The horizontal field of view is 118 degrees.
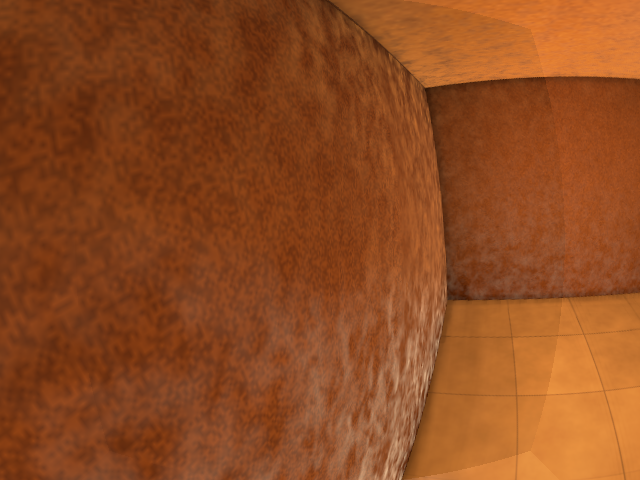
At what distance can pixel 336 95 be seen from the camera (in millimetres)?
296

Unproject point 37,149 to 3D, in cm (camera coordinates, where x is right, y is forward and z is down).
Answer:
(-9.7, 7.3, -3.1)

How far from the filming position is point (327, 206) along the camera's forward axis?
0.877 ft

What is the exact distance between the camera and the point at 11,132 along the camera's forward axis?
6.2 cm

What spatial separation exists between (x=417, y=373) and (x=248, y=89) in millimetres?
686

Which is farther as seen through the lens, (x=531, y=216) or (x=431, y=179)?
(x=531, y=216)

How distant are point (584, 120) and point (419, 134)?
0.75 meters

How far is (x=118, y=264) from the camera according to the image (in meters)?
0.10

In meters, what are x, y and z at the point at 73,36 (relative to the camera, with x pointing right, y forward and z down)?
(-0.097, 0.076, -0.080)

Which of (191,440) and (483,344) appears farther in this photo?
(483,344)

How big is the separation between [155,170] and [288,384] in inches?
6.44

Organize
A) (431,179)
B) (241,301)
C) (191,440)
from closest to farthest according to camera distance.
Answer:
(191,440), (241,301), (431,179)

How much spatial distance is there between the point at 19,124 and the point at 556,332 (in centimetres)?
133.9

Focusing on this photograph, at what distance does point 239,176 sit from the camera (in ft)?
0.56

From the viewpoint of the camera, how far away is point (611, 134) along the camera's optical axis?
2.545ft

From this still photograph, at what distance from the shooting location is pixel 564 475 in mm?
413

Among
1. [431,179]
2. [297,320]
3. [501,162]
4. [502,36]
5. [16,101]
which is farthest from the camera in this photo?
[501,162]

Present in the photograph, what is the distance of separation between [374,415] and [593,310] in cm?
118.0

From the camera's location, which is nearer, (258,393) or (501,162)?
(258,393)

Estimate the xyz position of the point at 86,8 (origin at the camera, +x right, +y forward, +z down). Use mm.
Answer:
(-97, 77, -96)

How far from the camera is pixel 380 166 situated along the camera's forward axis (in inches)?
16.49

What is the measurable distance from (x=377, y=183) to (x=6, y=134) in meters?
0.39

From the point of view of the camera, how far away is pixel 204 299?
0.14 metres
